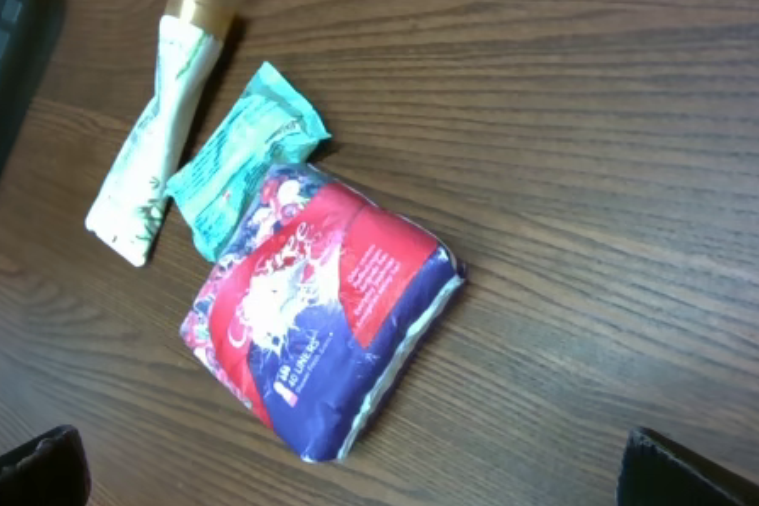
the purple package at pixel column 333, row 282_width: 12.3 centimetres
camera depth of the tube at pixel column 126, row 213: 42.6 centimetres
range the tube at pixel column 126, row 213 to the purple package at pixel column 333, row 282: 22.3 centimetres
